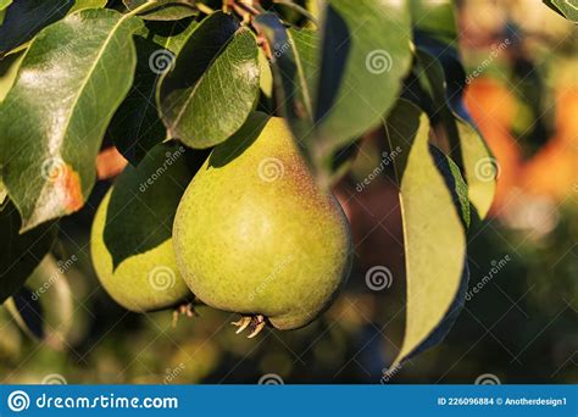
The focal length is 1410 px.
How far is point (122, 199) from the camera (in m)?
0.65
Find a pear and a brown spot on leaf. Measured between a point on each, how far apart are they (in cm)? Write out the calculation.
Pear: pixel (261, 232), depth ≈ 55.8 cm
Brown spot on leaf: pixel (71, 189), depth ≈ 53.8 cm
Gap across the image ≈ 7.4 cm
Depth gap = 55.8 − 53.8 = 2.0 cm
Straight-line distance = √(gap across the image² + depth gap²) = √(7.4² + 2.0²) = 7.7 cm
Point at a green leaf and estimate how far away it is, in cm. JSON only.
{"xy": [424, 229], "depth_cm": 52.9}
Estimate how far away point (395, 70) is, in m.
0.51
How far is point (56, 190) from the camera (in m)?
0.54
